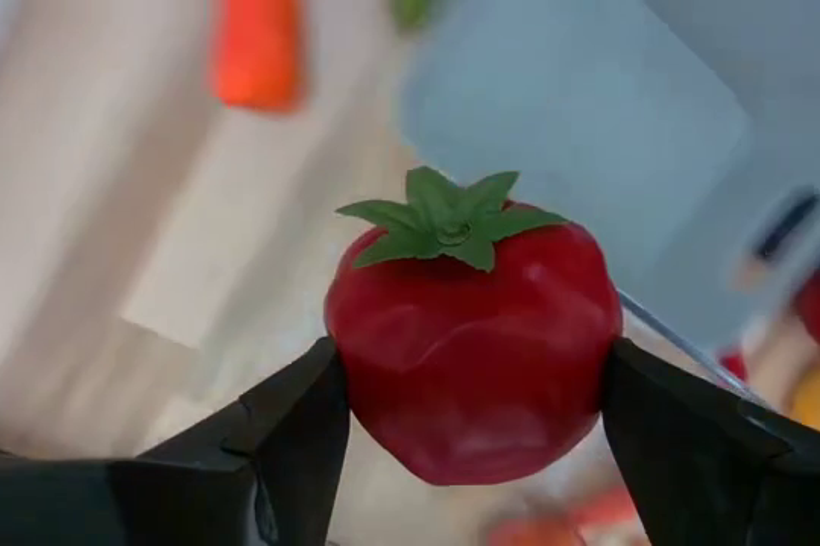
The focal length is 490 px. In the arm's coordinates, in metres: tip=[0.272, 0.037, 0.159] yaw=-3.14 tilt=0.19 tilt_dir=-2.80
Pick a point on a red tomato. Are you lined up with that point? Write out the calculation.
Red tomato: pixel (469, 357)
Where the gripper would land: (475, 364)
Offset right in the picture ≈ -0.006 m
Offset up in the picture ≈ 0.010 m
Picture right, in the arm's axes = (cos(yaw), sin(yaw)) = (cos(-3.14), sin(-3.14)) = (-1.000, -0.002)
Picture up, in the arm's axes = (-sin(yaw), cos(yaw)) = (0.002, -1.000)
Move = offset right × picture right + offset up × picture up = -0.006 × (-1.000, -0.002) + 0.010 × (0.002, -1.000) = (0.006, -0.010) m
Target = tip + move = (0.272, 0.037) + (0.006, -0.010) = (0.278, 0.027) m
Length of the move = √(0.006² + (-0.010)²) = 0.012 m
Lined up (within 0.02 m)? 0.012 < 0.02, so yes
